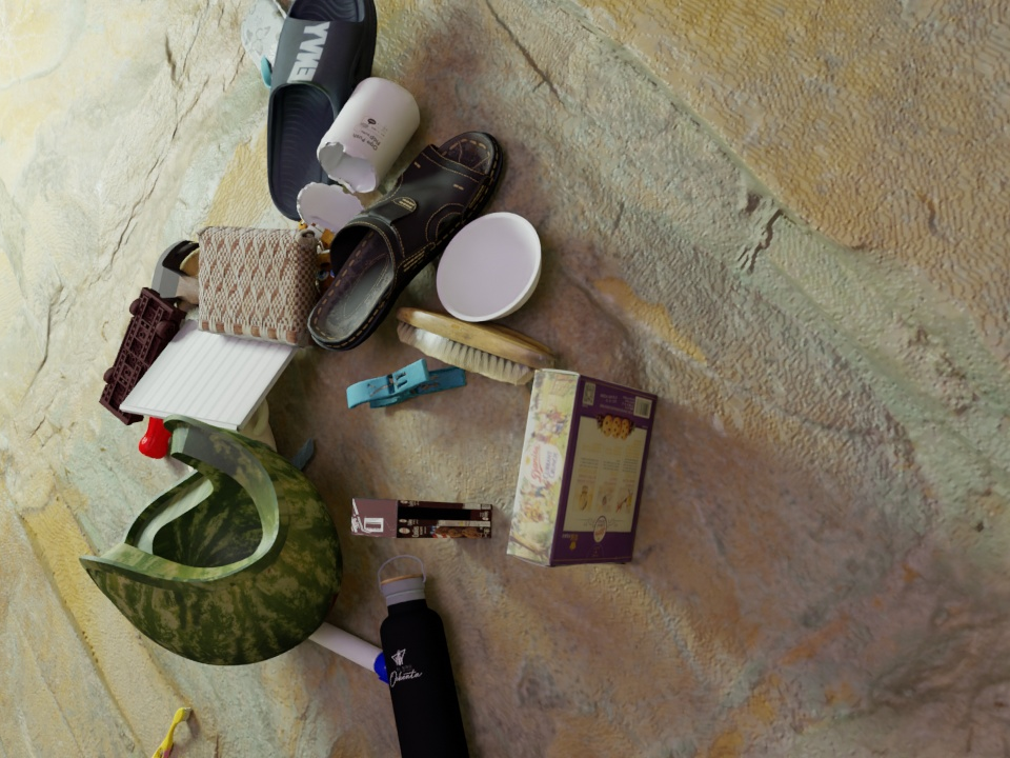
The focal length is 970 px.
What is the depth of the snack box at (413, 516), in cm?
87.2
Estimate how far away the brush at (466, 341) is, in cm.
91.5
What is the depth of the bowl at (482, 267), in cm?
91.2
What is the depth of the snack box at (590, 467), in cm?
77.4
